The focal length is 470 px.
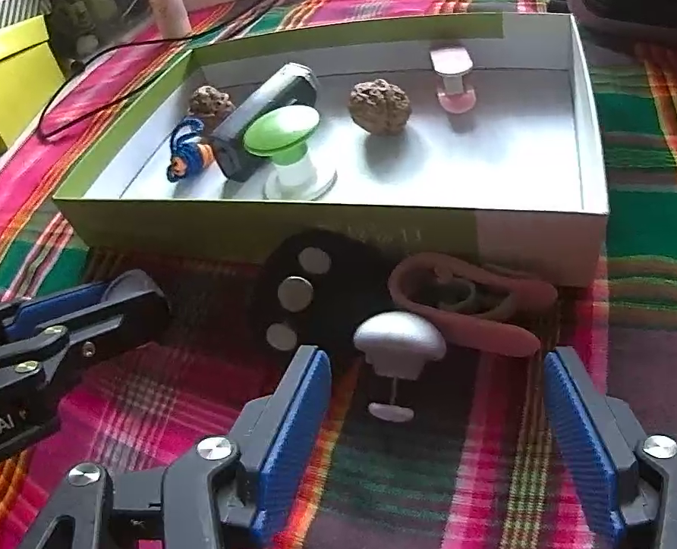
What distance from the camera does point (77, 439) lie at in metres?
0.16

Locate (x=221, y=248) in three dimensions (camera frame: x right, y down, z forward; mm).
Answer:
(-48, -10, 186)

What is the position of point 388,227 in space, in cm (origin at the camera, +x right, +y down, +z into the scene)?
(1.5, -1.5, 14.3)

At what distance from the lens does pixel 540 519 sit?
10.3 centimetres

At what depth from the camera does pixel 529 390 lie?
0.13m

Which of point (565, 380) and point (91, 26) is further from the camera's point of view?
point (91, 26)

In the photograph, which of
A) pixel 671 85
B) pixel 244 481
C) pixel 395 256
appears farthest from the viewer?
pixel 671 85

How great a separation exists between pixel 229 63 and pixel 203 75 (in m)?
0.03

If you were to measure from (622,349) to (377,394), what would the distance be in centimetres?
7.7

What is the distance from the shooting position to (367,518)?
0.387ft

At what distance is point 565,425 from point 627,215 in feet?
0.33

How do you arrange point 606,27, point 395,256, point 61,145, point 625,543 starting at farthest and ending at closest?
1. point 61,145
2. point 606,27
3. point 395,256
4. point 625,543

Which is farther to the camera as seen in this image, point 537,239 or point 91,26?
point 91,26

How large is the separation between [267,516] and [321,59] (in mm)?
252

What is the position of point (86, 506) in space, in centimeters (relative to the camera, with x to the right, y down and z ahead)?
(-4.6, 4.0, 6.5)

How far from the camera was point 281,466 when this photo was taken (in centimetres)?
8.5

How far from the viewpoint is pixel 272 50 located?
26.5cm

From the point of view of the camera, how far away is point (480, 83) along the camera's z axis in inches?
8.82

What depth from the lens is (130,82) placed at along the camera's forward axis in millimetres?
380

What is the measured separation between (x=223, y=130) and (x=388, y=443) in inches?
6.07

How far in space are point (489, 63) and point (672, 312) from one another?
0.17 meters

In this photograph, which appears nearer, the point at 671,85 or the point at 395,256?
the point at 395,256

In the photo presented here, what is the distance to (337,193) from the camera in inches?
7.86
